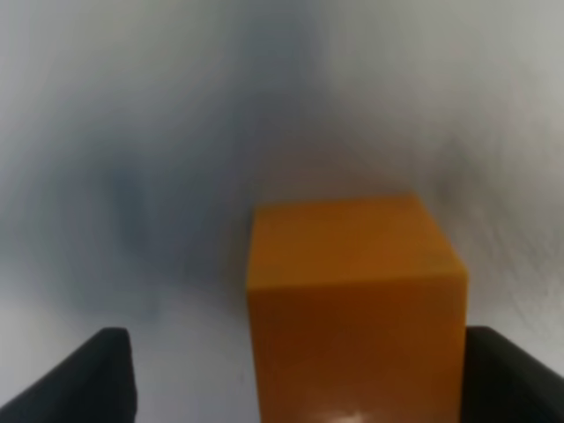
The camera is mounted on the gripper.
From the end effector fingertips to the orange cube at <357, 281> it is 3.1 cm.
